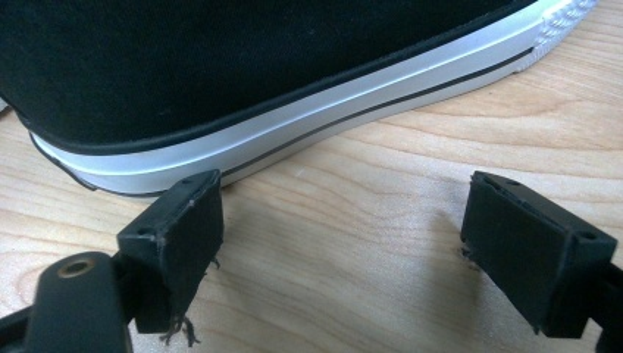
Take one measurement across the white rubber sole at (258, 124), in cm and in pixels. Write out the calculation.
Real span ≈ 17.2 cm
Edges: (73, 174), (552, 46)
Span in pixels = √((552 - 73)² + (174 - 46)²) = 496 px
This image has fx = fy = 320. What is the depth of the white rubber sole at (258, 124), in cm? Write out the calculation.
Distance = focal length × real span / span in pixels = 320 × 17.2 / 496 = 11.1 cm
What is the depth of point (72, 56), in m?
0.064
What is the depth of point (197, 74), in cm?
7.5
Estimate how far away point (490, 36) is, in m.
0.104
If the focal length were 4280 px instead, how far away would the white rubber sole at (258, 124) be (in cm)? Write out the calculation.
Distance = focal length × real span / span in pixels = 4280 × 17.2 / 496 = 148.4 cm
